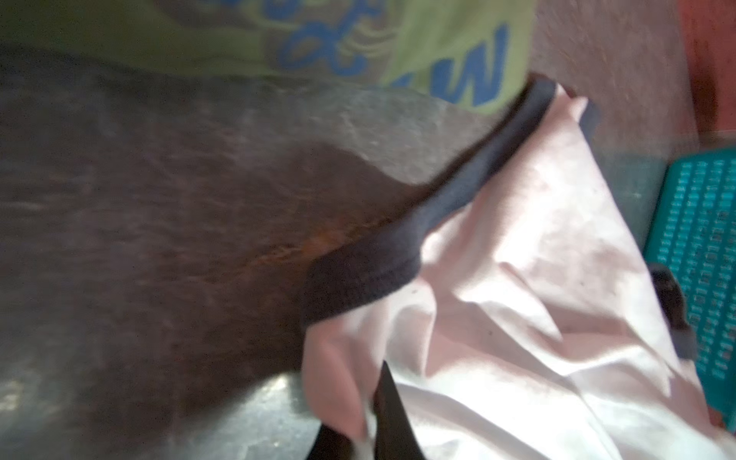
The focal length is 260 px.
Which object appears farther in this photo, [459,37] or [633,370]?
[633,370]

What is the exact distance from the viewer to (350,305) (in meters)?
0.089

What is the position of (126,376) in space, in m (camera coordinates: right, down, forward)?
(-0.065, 0.038, 0.071)

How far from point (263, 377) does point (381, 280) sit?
5.3 cm

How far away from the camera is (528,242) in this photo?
128mm

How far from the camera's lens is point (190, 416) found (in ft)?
0.265

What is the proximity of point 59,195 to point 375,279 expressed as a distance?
8.5 centimetres

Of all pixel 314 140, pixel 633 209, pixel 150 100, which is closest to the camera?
pixel 150 100

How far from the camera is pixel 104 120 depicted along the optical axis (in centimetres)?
6.1

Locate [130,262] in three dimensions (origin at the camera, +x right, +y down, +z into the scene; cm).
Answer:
(-6.2, 0.8, 6.8)

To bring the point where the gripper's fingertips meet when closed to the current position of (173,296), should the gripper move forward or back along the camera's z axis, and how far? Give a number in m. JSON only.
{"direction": "back", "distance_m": 0.020}

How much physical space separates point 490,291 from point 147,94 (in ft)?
0.454

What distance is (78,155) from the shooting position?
0.196 feet

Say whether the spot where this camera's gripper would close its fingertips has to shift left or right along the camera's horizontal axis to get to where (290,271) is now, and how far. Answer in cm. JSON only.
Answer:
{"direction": "left", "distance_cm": 2.6}

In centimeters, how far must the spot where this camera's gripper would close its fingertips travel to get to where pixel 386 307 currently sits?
2.5

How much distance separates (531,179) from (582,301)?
71 mm

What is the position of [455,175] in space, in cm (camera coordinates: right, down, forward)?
(4.3, -2.4, 12.4)

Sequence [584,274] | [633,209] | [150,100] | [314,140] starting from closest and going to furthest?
[150,100] → [314,140] → [584,274] → [633,209]

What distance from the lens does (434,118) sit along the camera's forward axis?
116 mm

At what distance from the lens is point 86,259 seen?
63 millimetres

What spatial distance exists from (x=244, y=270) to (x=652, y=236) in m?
0.545

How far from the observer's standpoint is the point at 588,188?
142 mm

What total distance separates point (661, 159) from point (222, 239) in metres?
0.558

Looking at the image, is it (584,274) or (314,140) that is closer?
(314,140)

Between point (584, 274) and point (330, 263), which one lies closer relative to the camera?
point (330, 263)

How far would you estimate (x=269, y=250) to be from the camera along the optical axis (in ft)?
0.285

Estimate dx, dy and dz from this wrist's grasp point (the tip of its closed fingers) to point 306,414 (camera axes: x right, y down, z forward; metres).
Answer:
(-0.023, 0.020, 0.010)
